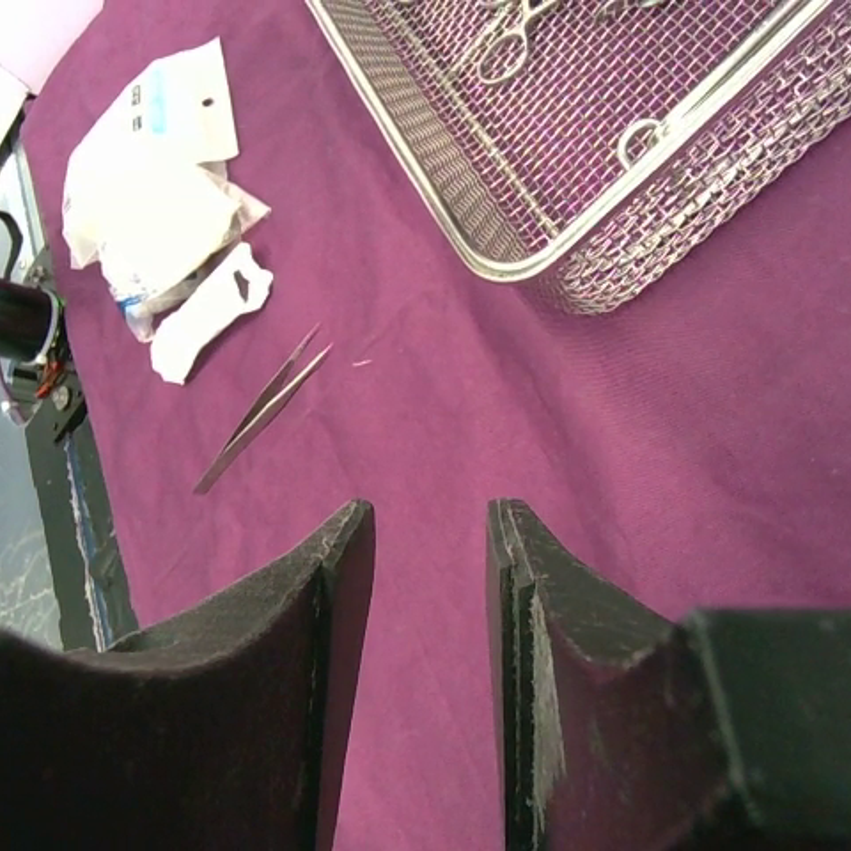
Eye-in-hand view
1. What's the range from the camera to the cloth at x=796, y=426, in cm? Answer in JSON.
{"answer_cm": 22.7}
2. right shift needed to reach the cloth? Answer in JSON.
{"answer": true}
